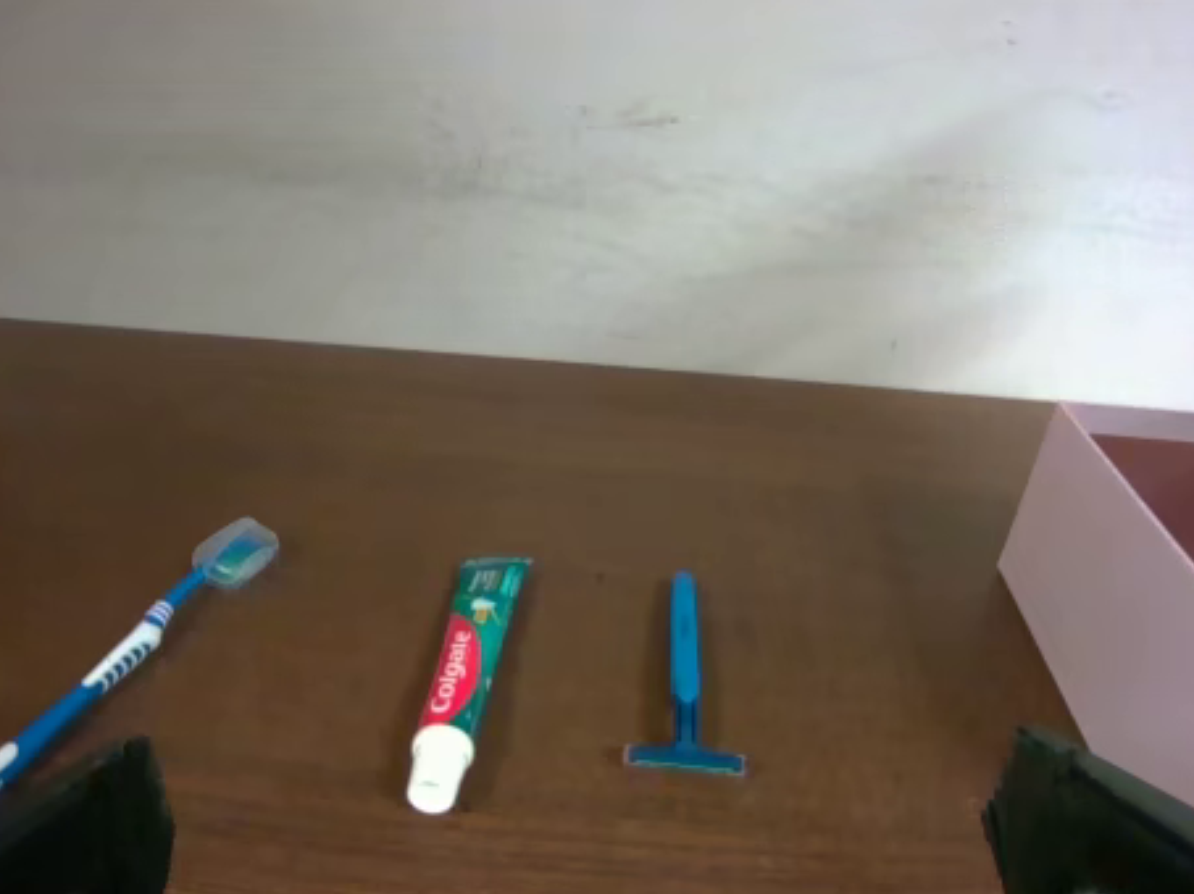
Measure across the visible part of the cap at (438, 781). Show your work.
True span ≈ 2.8 cm
Edges: (434, 814), (446, 726)
Span in pixels = √((446 - 434)² + (814 - 726)²) = 89 px
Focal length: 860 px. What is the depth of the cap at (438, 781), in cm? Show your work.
Distance from the camera = focal length · true span / span in pixels = 860 · 2.8 / 89 = 27.1 cm
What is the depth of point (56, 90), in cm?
56.7
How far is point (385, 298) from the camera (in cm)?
62.0
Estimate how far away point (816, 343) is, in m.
0.61
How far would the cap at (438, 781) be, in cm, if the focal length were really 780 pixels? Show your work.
Distance from the camera = focal length · true span / span in pixels = 780 · 2.8 / 89 = 24.5 cm
